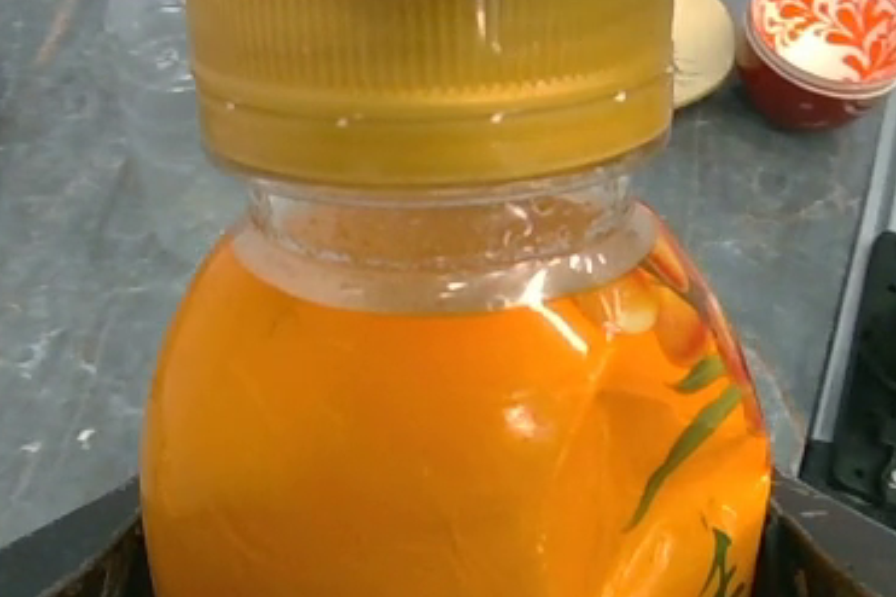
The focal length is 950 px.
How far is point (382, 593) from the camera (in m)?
0.071
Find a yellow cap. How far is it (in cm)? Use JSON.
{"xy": [433, 35], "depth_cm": 6.2}
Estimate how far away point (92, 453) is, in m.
0.475
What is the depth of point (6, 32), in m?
0.626
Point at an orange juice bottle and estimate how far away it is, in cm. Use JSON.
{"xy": [455, 530], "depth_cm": 7.0}
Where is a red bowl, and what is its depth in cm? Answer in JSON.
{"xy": [834, 35], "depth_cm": 67.4}
